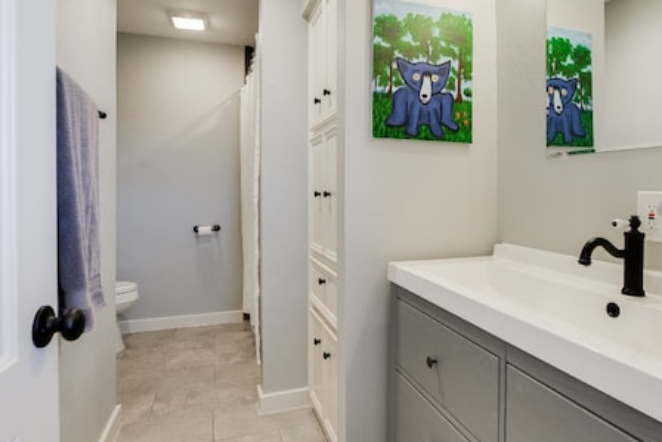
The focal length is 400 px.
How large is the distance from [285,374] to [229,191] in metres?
1.99

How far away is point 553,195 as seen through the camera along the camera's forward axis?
137 centimetres

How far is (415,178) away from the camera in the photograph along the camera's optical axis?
5.10 ft

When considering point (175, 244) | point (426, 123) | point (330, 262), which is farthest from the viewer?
point (175, 244)

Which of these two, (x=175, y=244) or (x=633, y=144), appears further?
(x=175, y=244)

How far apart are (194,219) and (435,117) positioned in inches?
111

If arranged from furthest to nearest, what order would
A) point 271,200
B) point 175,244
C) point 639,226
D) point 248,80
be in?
point 175,244
point 248,80
point 271,200
point 639,226

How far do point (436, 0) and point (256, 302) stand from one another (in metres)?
2.07

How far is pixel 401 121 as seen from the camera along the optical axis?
4.91 ft

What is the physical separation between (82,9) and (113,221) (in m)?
1.00

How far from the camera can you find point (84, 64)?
166 centimetres

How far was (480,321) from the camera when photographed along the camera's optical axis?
0.99m

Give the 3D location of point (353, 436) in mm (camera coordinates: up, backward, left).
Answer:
(-802, -1582, -94)

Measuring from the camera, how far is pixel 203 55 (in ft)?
12.1

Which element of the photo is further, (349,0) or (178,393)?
(178,393)

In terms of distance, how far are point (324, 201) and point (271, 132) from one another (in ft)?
1.90

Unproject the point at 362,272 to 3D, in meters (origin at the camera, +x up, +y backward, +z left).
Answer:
(-0.19, -1.53, -0.13)

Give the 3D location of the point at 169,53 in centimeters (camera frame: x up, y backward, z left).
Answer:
(152, -360, 145)

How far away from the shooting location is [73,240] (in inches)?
45.3

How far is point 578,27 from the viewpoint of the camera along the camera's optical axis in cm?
123

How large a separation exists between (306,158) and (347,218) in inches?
36.4

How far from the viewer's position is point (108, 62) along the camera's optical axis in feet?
6.53

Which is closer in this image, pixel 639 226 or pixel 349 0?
pixel 639 226
